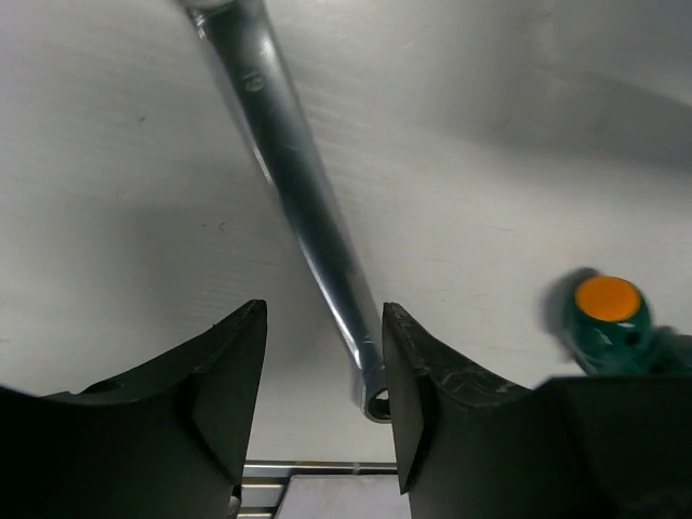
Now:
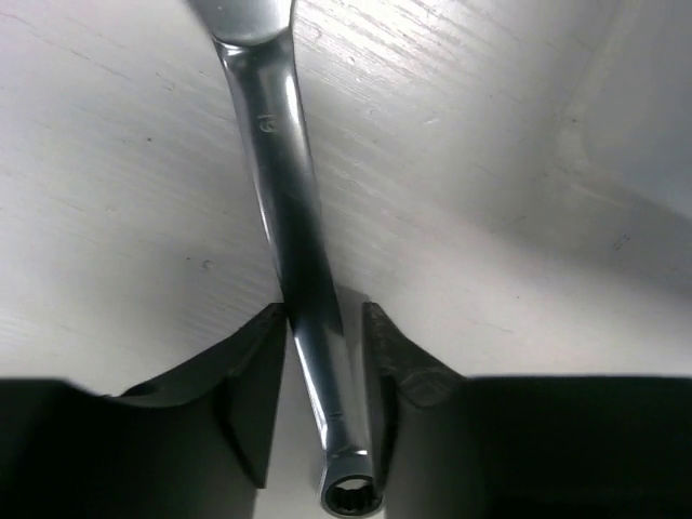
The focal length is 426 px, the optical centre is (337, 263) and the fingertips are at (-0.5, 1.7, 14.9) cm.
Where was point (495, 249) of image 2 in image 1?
[486, 156]
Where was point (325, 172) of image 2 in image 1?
[316, 115]
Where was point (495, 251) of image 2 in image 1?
[486, 158]
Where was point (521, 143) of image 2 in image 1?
[496, 48]
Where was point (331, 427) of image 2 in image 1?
[362, 349]
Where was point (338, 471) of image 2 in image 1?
[375, 385]
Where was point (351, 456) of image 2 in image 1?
[383, 371]
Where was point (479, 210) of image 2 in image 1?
[466, 122]
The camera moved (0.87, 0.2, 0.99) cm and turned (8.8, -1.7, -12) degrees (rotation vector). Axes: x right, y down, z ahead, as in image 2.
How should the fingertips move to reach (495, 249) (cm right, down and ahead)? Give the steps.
Same point in image 1: (486, 156)
Lens distortion: small
With the camera's turn undone = (486, 156) rotated by (-8.8, 1.7, 12) degrees = (509, 256)
Disparity in x = 509 − 495 = 14 px
Pixels from centre = 509 − 337 = 172 px
Depth = (focal length × move right − pixels from centre × move ahead) / disparity = (426 × 0.87 − 172 × 0.99) / 14 = (370.62 − 170.28) / 14 = 200.34 / 14 = 14.3 cm
Right of the camera = (x − centre x) × depth / focal length = (495 − 337) × 14.3 / 426 = 5.3 cm
Down from the camera = (y − centre y) × depth / focal length = (249 − 263) × 14.3 / 426 = -0.5 cm
From the fingertips = (right, down, depth) − fingertips = (5.3, -0.5, 14.3) − (-0.5, 1.7, 14.9) = (5.8, -2.2, -0.6) cm
Between the fingers? no
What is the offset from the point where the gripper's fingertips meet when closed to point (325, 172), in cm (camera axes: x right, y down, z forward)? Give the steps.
Same point in image 1: (316, 115)
Lens distortion: small
With the camera's turn undone = (316, 115) rotated by (-8.8, 1.7, 12) degrees = (352, 185)
Disparity in x = 352 − 325 = 27 px
Pixels from centre = 352 − 337 = 15 px
Depth = (focal length × move right − pixels from centre × move ahead) / disparity = (426 × 0.87 − 15 × 0.99) / 27 = (370.62 − 14.85) / 27 = 355.77 / 27 = 13.2 cm
Right of the camera = (x − centre x) × depth / focal length = (325 − 337) × 13.2 / 426 = -0.4 cm
Down from the camera = (y − centre y) × depth / focal length = (172 − 263) × 13.2 / 426 = -2.8 cm
From the fingertips = (right, down, depth) − fingertips = (-0.4, -2.8, 13.2) − (-0.5, 1.7, 14.9) = (0.1, -4.5, -1.7) cm
Between the fingers? no
